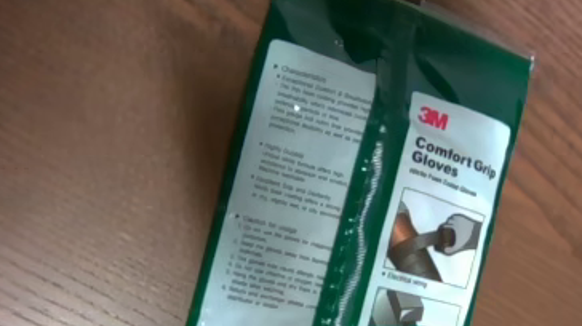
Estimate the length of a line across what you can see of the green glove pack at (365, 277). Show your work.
Actual size ~ 13.2 cm
Endpoints: (210, 238), (472, 305)
Apparent size = sqrt((472 - 210)**2 + (305 - 238)**2) = 270 px
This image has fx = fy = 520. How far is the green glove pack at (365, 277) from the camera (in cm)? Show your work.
Distance = focal length * actual size / apparent size = 520 * 13.2 / 270 = 25.4 cm
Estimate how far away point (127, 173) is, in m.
0.223
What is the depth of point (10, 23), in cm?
20.6
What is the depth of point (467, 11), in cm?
26.8
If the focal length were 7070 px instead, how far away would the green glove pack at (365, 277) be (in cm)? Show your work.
Distance = focal length * actual size / apparent size = 7070 * 13.2 / 270 = 345.6 cm
